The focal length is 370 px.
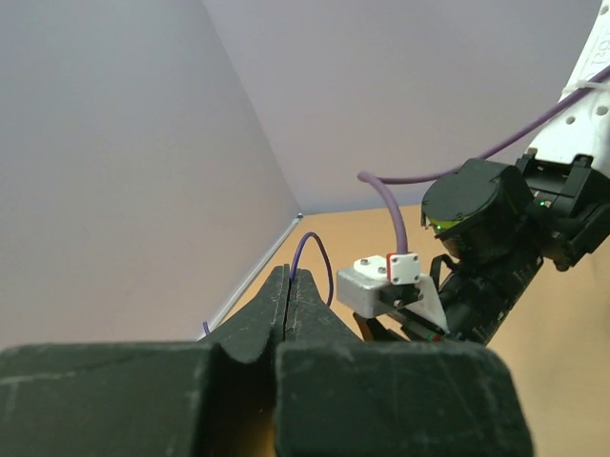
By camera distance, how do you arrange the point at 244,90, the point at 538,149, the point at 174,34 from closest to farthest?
the point at 538,149 → the point at 174,34 → the point at 244,90

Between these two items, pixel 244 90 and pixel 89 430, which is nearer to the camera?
pixel 89 430

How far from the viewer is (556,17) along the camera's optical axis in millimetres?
603

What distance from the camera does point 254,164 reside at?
0.980 meters

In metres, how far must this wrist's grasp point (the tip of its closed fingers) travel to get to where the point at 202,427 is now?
0.112

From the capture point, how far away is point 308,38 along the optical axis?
806 mm

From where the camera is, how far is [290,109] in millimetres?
934

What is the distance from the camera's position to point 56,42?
59.3 cm

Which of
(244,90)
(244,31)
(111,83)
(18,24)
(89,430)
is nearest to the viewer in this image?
(89,430)

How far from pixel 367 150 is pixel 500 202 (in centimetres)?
67.1

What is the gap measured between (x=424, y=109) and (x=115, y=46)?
2.021 ft

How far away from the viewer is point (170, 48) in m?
0.772

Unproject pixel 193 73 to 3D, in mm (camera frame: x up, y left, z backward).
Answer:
(355, 254, -819)

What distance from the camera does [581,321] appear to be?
50.6cm

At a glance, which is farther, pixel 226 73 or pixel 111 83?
pixel 226 73

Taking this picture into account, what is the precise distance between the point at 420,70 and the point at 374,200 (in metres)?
0.340

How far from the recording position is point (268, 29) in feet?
2.723

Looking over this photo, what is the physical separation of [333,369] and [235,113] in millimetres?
965

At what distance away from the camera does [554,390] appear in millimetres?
445

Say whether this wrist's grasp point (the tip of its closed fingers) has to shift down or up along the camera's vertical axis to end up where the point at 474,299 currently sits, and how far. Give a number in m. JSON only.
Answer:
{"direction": "down", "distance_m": 0.035}

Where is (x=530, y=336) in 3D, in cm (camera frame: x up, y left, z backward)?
(-14.3, -31.1, -51.6)

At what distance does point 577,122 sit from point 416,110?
0.523 m

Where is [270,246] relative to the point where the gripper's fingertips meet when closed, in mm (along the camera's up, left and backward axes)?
(-17, 97, -873)

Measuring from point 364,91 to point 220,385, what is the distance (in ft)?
2.817

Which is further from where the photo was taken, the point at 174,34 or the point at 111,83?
the point at 174,34

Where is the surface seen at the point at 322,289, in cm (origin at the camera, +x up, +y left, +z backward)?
(-11.7, -3.1, -78.3)

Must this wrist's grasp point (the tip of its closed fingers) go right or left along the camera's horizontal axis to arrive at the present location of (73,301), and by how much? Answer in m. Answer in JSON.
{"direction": "left", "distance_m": 0.378}
